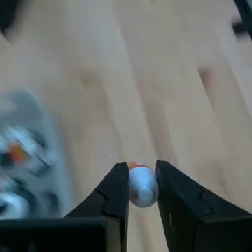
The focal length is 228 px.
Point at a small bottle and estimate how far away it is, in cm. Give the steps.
Pixel: (143, 188)
Opposite edges: (141, 163), (144, 206)
Apparent size = √((144 − 141)² + (206 − 163)²) = 43 px
True size ≈ 1.8 cm
Depth = focal length × true size ÷ apparent size = 228 × 1.8 ÷ 43 = 9.5 cm
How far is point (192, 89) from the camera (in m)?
0.322
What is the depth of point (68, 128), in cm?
32.8
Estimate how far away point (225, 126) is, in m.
0.306
